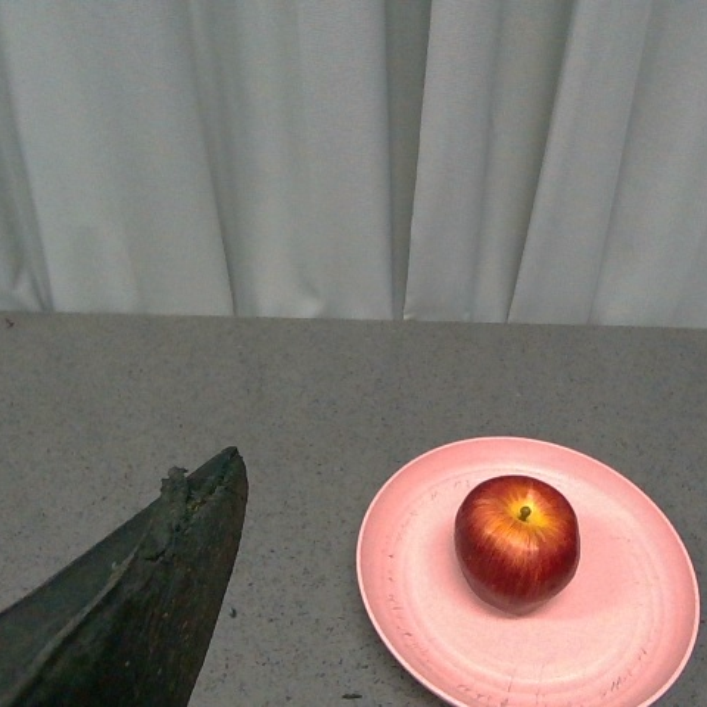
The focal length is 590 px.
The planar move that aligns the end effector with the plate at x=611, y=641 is 10.3cm to the right and 26.8cm down.
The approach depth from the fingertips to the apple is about 17.6cm.
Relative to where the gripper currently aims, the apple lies 4.1cm to the right and 20.0cm down.
